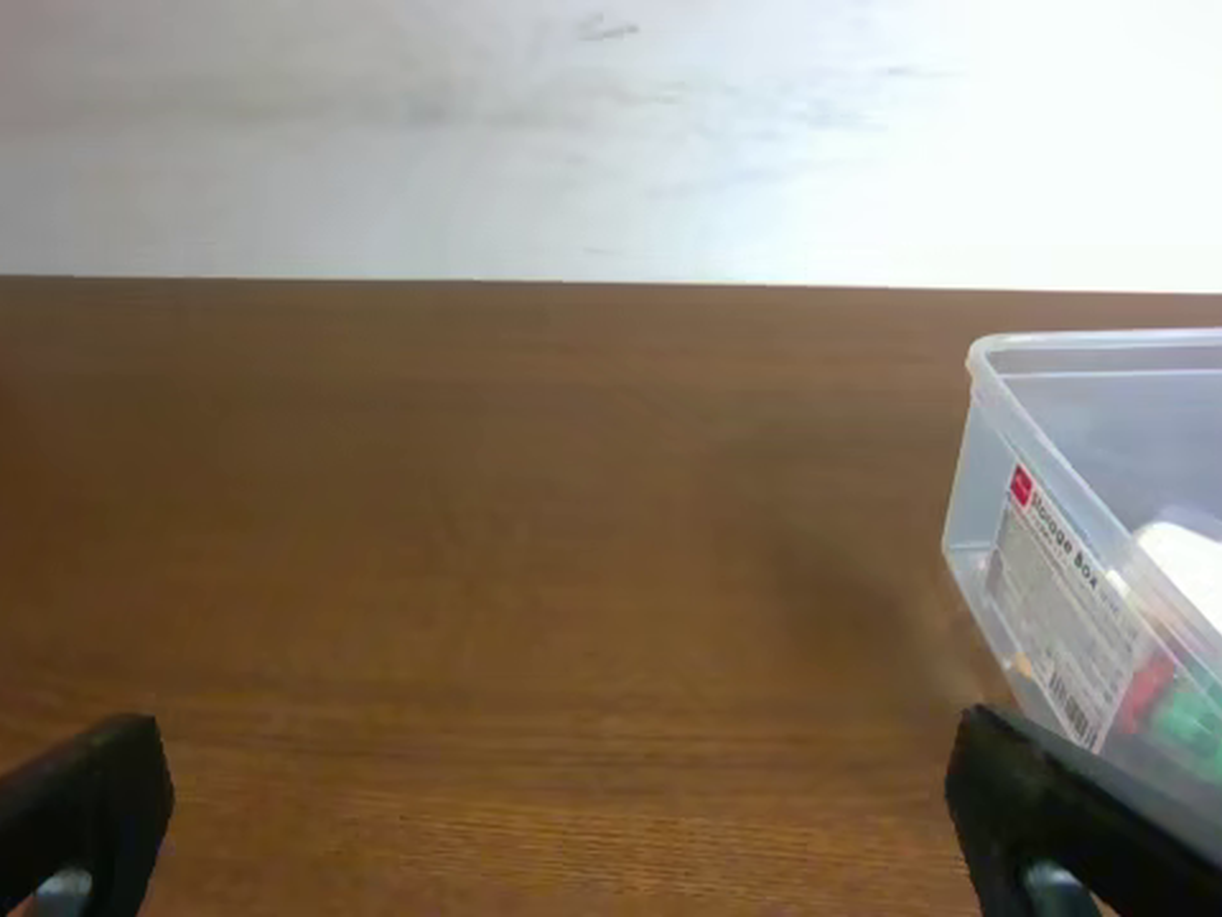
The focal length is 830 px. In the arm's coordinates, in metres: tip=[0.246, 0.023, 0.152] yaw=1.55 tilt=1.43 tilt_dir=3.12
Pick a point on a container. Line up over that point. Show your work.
Container: at (1149, 434)
Going straight down, the gripper lands: below the image
Gap right in the image ≈ 0.236 m
Gap up in the image ≈ 0.223 m
Image right, in the arm's axes = (cos(yaw), sin(yaw)) = (cos(1.55), sin(1.55)) = (0.021, 1.000)
Image up, in the arm's axes = (-sin(yaw), cos(yaw)) = (-1.000, 0.021)
Move = gap right * image right + gap up * image up = 0.236 * (0.021, 1.000) + 0.223 * (-1.000, 0.021) = (-0.218, 0.241) m
New position = tip + move = (0.246, 0.023) + (-0.218, 0.241) = (0.028, 0.264) m
Length of the move = sqrt((-0.218)^2 + 0.241^2) = 0.325 m
Lined up before the move (within 0.02 m)? 0.325 >= 0.02, so no
